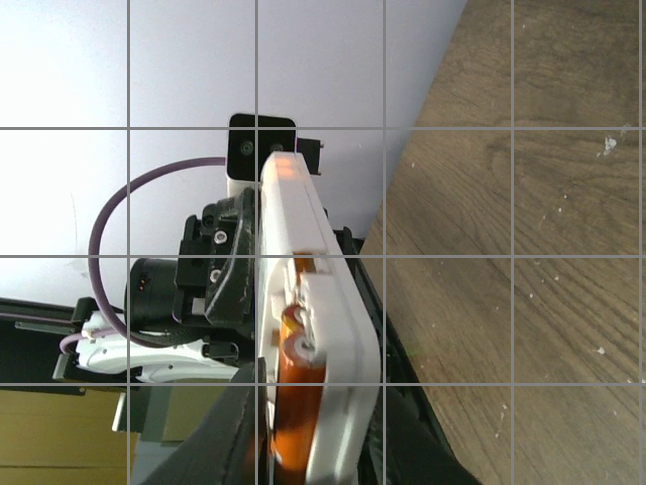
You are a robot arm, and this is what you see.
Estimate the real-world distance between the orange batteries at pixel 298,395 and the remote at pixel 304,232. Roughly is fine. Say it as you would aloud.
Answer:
four centimetres
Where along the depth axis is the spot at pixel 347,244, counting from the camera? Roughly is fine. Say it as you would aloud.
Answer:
twenty-five centimetres
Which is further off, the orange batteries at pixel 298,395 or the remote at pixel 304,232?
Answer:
the remote
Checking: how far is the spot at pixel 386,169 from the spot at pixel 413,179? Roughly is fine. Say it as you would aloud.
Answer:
fourteen centimetres
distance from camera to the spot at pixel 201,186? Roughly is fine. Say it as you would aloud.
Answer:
seventy centimetres
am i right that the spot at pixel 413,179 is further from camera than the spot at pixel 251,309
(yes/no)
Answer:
yes
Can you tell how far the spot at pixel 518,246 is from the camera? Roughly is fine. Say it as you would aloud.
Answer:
thirty-nine centimetres
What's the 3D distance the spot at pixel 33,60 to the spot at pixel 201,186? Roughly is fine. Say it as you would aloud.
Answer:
thirty centimetres
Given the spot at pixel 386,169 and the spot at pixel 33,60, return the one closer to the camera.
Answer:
the spot at pixel 33,60
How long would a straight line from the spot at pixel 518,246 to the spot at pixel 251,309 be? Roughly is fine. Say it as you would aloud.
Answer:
thirty centimetres
